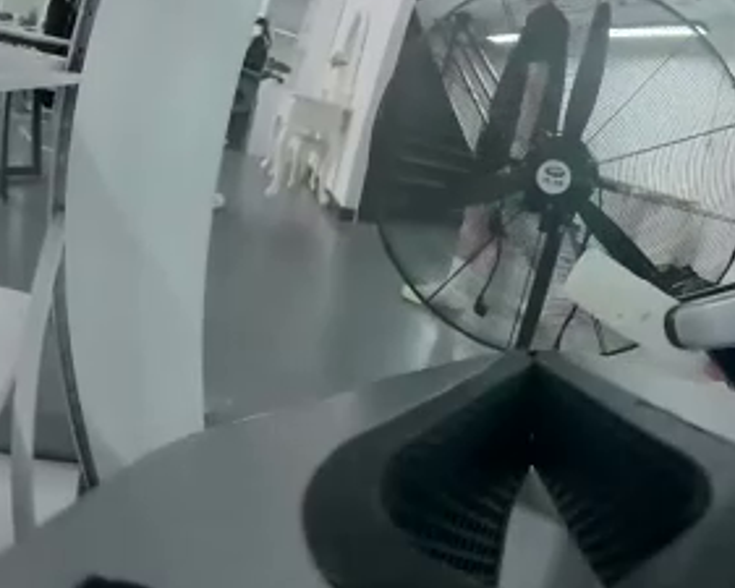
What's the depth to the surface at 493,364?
10.6 cm or so.
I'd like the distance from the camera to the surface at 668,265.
Looks like 60.9 cm.
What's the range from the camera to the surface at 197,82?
Somewhere near 52.1 cm.
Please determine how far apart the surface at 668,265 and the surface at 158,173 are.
It's about 86.4 cm.
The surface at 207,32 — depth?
49.1 cm from the camera.
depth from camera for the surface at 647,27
Estimated at 45.4 cm.
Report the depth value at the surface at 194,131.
Its depth is about 55.8 cm.
